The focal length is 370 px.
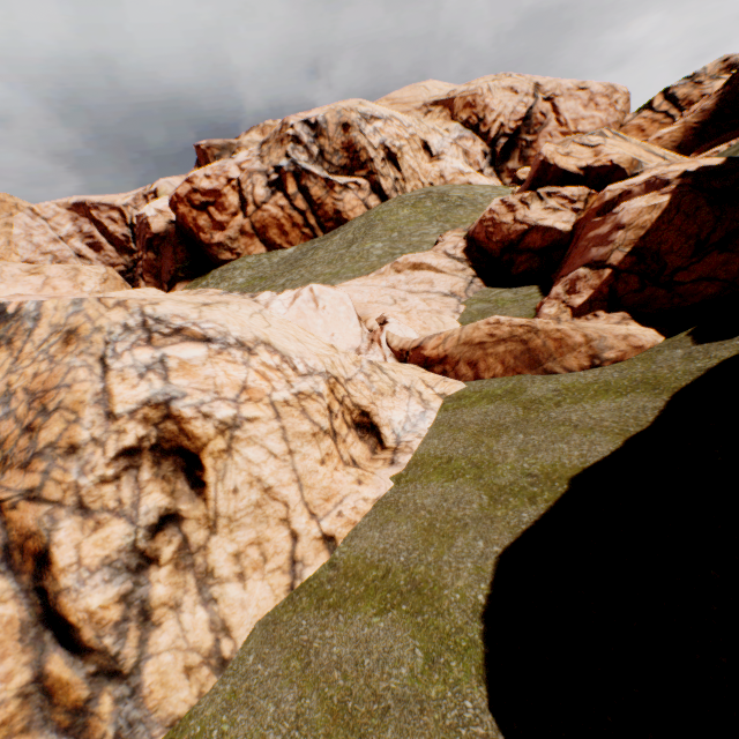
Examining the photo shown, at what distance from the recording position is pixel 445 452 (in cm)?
901

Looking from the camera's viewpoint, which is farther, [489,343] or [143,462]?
[489,343]

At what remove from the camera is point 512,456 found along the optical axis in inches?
319

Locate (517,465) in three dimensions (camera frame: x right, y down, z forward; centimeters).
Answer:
(313, 203, 780)

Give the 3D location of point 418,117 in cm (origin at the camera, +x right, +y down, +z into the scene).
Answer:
(786, -4041, 5919)

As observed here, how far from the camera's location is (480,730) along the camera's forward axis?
13.8 feet

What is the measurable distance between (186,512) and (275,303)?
935 centimetres

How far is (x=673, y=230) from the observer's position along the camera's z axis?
12047mm

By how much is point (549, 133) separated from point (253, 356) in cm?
6793

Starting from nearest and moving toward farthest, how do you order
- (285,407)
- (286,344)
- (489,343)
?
(285,407), (286,344), (489,343)

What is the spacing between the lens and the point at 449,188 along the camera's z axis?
1743 inches

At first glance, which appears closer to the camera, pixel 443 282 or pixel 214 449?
pixel 214 449

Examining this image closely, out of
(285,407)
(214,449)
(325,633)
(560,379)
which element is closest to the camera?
(325,633)

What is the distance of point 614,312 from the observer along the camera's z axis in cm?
1181

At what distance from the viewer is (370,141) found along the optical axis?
44.5m

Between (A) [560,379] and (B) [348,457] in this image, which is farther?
(A) [560,379]

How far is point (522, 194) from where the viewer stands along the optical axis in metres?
20.2

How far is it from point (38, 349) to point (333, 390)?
582 centimetres

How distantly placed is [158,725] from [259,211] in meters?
46.1

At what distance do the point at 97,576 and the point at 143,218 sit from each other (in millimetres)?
58620

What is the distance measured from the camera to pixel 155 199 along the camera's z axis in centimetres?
5800

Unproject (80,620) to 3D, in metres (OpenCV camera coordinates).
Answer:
(-4.14, 3.60, 5.29)

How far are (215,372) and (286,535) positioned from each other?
3.53 meters
